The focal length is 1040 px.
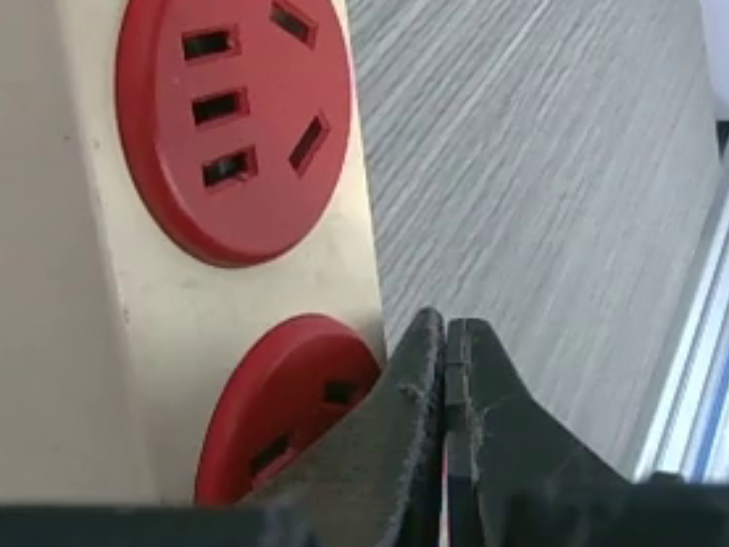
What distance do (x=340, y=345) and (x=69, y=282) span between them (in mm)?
37

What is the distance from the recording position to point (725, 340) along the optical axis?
0.440 meters

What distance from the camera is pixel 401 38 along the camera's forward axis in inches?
7.67

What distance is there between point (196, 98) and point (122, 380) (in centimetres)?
2.8

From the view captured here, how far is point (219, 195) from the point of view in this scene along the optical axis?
0.344 feet

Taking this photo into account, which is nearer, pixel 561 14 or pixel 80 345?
pixel 80 345

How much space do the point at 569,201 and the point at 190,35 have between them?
0.627 ft

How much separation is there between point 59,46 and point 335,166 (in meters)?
0.039

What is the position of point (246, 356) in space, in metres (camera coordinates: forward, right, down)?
(0.114, -0.012, 0.009)

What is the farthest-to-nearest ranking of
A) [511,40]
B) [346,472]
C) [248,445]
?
[511,40] → [248,445] → [346,472]

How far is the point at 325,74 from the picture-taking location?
0.390ft

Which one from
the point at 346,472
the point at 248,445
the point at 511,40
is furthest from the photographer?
the point at 511,40

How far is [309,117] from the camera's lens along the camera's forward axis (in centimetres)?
11.7

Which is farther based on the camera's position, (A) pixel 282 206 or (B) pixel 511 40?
(B) pixel 511 40

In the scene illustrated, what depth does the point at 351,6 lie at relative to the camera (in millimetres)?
179

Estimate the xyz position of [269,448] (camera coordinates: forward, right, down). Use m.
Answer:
(0.116, -0.010, 0.019)

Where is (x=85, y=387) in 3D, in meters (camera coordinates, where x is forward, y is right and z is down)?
(0.103, -0.027, 0.011)

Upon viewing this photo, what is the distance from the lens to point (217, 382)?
0.110m

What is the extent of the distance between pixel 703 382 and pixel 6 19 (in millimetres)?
367

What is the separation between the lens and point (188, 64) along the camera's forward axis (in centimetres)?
10.0

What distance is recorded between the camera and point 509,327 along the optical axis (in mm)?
247

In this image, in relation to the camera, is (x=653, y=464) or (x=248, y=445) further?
(x=653, y=464)

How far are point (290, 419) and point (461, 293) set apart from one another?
10.9 cm
